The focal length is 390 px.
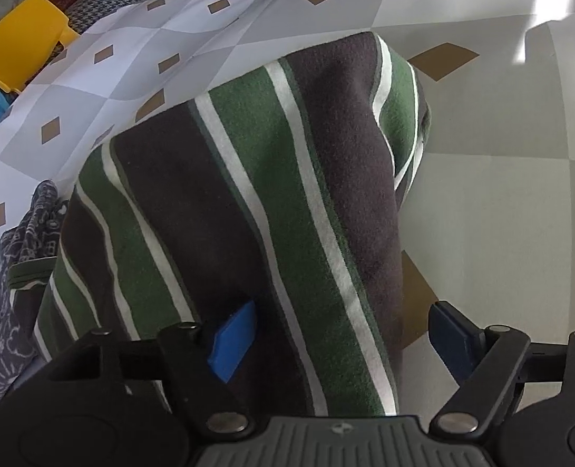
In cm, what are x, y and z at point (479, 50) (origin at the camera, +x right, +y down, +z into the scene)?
(13.8, -13.5, 24.1)

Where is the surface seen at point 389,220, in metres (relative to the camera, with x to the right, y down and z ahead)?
(0.037, -0.005, 0.141)

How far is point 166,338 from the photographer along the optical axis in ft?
0.300

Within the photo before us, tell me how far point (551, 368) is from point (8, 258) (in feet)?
1.480

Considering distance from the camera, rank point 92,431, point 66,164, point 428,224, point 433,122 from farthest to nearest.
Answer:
point 66,164
point 433,122
point 428,224
point 92,431

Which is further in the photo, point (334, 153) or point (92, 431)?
point (334, 153)

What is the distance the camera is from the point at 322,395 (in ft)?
0.460

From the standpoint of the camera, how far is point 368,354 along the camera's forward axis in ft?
0.437

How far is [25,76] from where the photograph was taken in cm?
74.9

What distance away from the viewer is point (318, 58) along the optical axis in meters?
0.134

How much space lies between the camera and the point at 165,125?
0.424ft

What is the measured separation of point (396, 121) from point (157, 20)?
75.8 centimetres

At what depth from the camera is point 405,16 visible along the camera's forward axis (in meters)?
0.340

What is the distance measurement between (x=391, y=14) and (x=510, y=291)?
0.318m

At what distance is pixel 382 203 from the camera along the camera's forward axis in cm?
13.9

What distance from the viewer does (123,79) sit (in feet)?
2.133

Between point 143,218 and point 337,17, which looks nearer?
point 143,218

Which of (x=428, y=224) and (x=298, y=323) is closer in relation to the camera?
(x=298, y=323)

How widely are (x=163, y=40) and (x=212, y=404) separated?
0.775m

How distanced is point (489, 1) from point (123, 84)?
2.011ft

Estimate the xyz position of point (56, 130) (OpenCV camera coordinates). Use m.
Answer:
(-0.436, -0.180, 0.621)

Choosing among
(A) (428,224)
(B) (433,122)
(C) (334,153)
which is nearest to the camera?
(C) (334,153)

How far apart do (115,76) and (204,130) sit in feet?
2.157
